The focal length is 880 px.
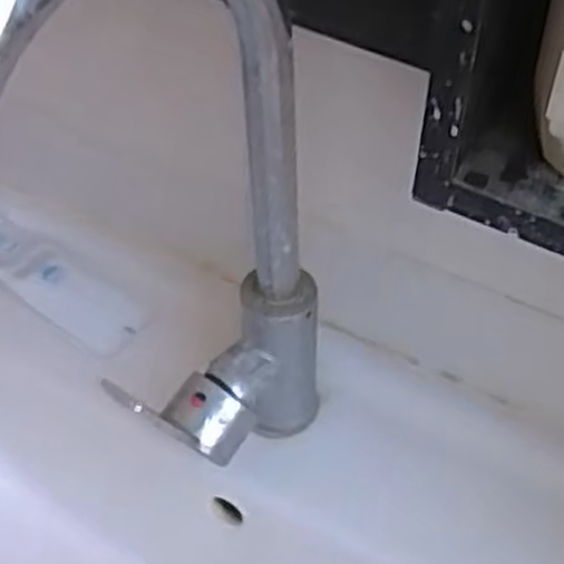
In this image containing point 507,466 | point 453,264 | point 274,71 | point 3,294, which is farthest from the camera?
point 3,294

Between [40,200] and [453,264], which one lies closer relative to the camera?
[453,264]

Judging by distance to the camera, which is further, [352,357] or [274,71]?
[352,357]

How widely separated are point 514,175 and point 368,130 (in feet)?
0.467

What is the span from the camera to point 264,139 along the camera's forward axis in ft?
1.357

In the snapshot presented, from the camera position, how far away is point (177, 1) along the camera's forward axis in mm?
466

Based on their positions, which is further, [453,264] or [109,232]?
[109,232]

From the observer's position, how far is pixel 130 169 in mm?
574

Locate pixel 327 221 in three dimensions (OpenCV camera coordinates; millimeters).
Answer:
(27, -36, 525)

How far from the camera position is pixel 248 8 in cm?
35.3

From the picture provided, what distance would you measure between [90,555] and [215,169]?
0.283 metres

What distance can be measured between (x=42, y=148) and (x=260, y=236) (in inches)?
7.89

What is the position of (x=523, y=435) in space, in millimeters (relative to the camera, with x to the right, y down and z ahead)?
(151, 96, 538)

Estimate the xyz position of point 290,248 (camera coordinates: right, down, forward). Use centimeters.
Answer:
(0.5, -1.7, 46.1)

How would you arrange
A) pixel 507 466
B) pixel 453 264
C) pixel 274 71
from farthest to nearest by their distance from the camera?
pixel 507 466, pixel 453 264, pixel 274 71

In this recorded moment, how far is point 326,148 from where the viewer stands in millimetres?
491

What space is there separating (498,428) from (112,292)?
0.280 m

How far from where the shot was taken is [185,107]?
0.522 m

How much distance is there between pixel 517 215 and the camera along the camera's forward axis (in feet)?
1.068

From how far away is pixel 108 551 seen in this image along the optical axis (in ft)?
2.028

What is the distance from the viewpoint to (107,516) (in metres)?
0.620

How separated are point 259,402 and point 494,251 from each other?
0.155 meters

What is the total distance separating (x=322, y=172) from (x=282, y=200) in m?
0.076
